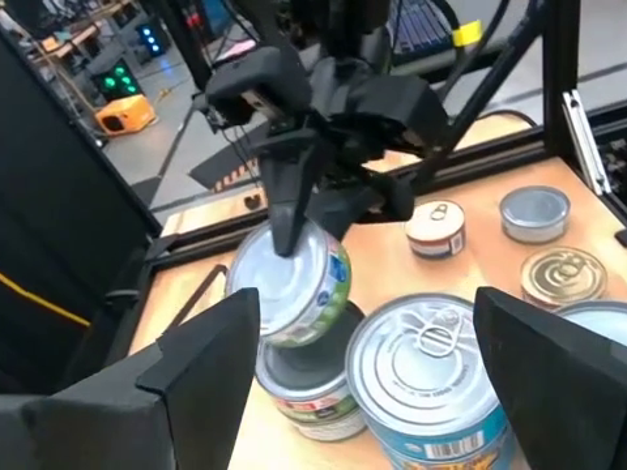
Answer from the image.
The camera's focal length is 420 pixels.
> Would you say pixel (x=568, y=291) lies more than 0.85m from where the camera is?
No.
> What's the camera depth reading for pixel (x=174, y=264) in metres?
0.806m.
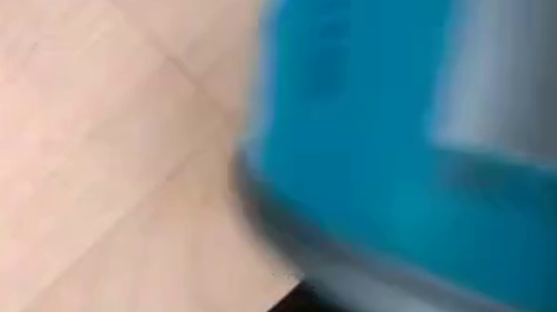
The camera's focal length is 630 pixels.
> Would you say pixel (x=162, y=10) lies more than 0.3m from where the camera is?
No.
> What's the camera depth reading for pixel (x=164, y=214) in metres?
0.122m.
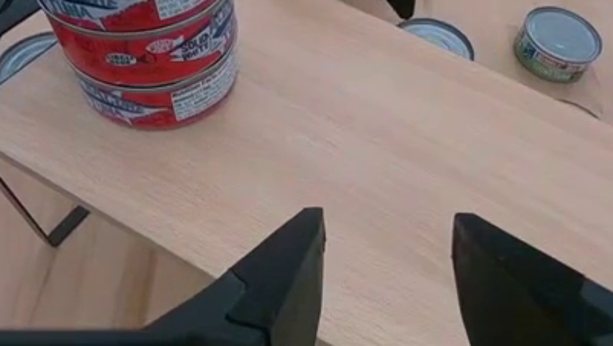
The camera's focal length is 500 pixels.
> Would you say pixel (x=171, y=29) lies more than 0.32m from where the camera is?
No.
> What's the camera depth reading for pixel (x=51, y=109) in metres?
0.258m.
